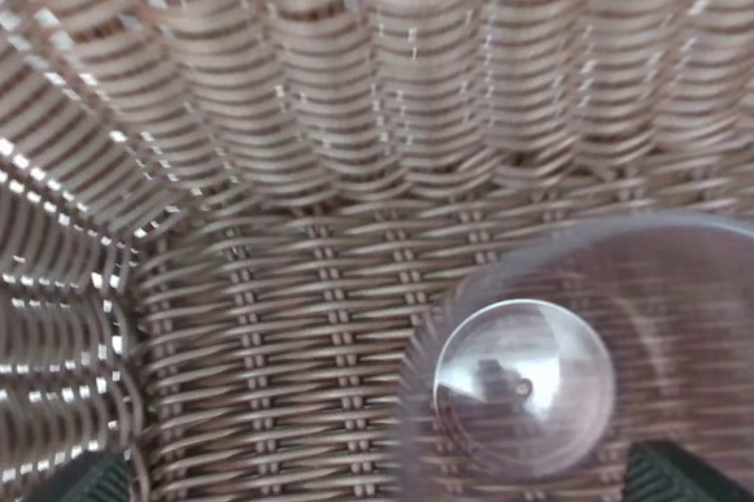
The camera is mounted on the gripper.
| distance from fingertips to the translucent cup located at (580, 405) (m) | 0.106 |
